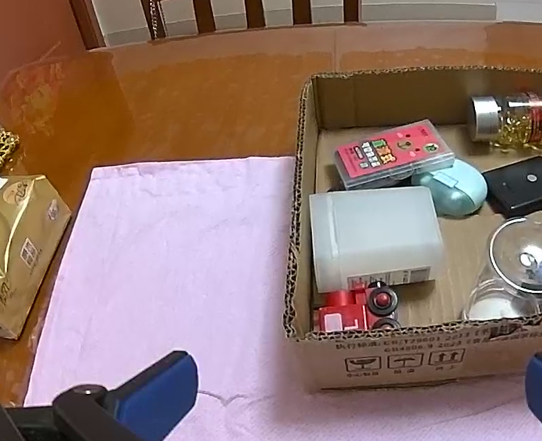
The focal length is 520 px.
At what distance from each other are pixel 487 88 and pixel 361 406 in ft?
0.944

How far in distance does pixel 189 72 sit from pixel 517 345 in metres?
0.471

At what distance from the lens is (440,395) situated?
0.300 meters

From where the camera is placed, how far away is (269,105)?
0.520 m

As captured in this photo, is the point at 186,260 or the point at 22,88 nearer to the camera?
the point at 186,260

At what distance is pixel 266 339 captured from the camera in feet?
1.141

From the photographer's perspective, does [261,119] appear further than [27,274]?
Yes

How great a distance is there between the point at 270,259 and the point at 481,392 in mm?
182

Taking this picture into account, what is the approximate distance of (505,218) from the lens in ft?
1.177

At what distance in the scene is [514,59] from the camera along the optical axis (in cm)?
52.5

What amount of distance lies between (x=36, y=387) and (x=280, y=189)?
0.256 metres

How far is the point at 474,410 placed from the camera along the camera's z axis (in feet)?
0.947

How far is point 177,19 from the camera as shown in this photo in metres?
2.130

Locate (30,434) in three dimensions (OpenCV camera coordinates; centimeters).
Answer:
(-4.9, 4.1, 8.8)

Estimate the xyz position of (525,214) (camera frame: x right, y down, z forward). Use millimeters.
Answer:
(190, -6, 355)

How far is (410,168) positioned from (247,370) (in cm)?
18.7

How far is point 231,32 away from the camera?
637 millimetres

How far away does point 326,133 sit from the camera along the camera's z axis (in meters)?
0.457

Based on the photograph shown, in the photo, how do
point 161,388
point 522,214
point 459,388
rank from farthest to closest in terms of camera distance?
point 522,214 → point 459,388 → point 161,388

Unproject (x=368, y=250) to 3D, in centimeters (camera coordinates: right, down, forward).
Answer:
(6.0, 1.8, 31.6)

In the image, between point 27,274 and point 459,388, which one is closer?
point 459,388

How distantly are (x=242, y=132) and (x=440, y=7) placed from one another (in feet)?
6.229

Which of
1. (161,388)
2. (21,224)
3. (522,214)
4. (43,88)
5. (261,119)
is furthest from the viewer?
(43,88)
